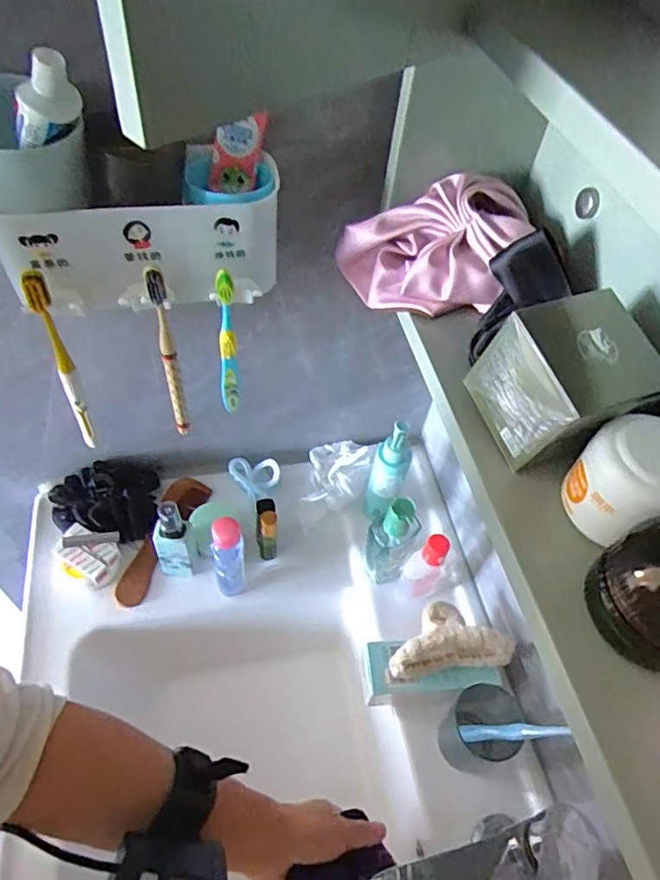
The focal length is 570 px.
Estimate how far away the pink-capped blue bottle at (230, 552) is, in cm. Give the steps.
Opposite edges: (226, 516), (229, 597)
Real span across the line of sight ≈ 8.5 cm
Span in the image = √((229 - 226)² + (597 - 516)²) = 81 px
Depth = focal length · real span / span in the image = 570 · 8.5 / 81 = 59.8 cm
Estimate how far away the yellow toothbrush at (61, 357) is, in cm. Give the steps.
Opposite edges: (28, 270), (91, 449)
Real span across the line of sight ≈ 14.9 cm
Span in the image = √((91 - 28)² + (449 - 270)²) = 190 px
Depth = focal length · real span / span in the image = 570 · 14.9 / 190 = 44.7 cm
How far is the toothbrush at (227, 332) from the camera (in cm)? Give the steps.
Opposite edges: (223, 269), (230, 412)
Real span across the line of sight ≈ 11.7 cm
Span in the image = √((230 - 223)² + (412 - 269)²) = 143 px
Depth = focal length · real span / span in the image = 570 · 11.7 / 143 = 46.6 cm
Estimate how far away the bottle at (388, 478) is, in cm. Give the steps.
Opposite edges: (401, 422), (373, 521)
Real span across the line of sight ≈ 11.6 cm
Span in the image = √((401 - 373)² + (521 - 422)²) = 103 px
Depth = focal length · real span / span in the image = 570 · 11.6 / 103 = 64.2 cm
